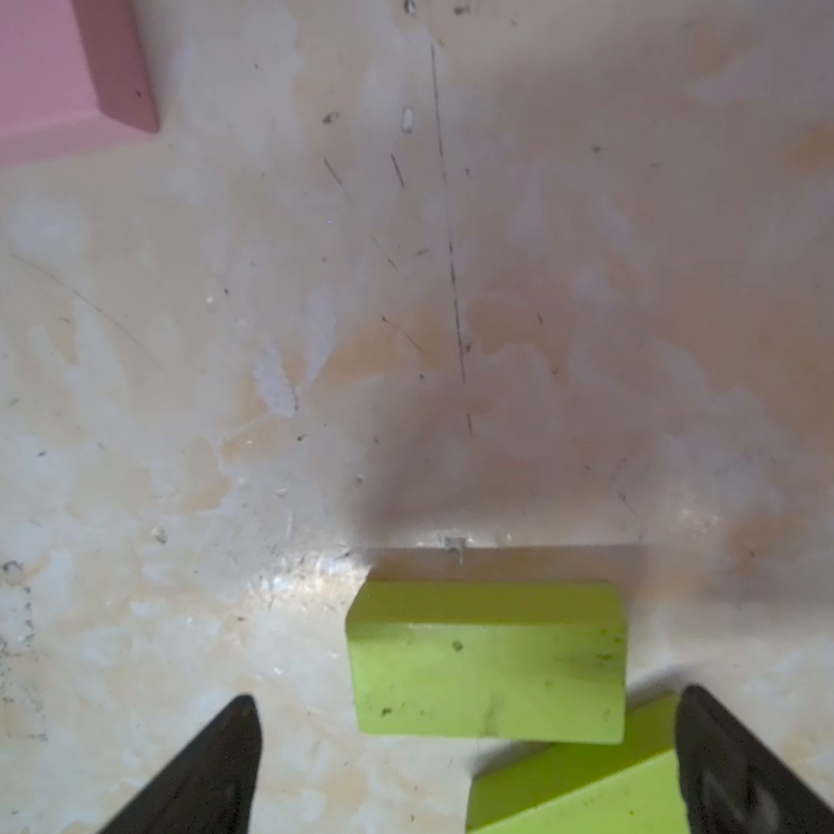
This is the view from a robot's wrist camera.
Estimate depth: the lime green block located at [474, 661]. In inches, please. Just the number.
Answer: 4.4
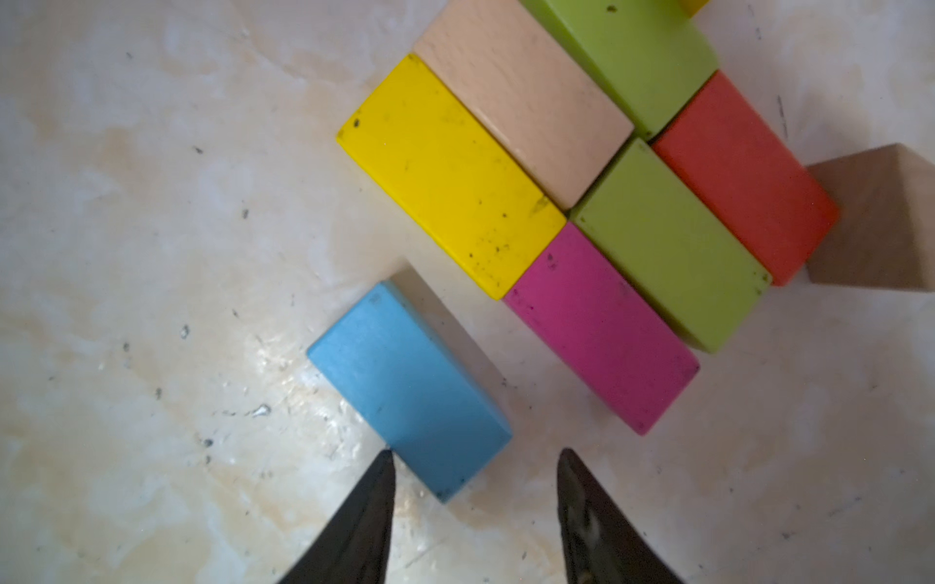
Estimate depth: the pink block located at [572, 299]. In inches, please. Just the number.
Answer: 3.7
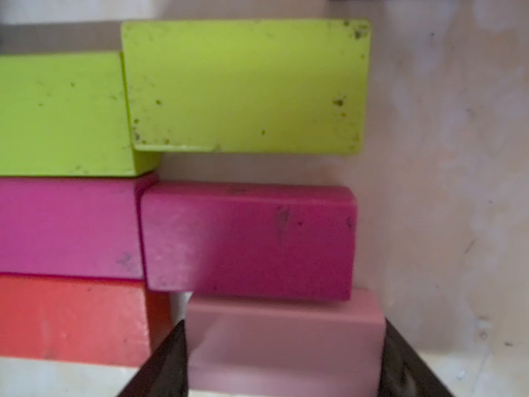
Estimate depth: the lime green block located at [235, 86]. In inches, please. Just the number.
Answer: 2.7
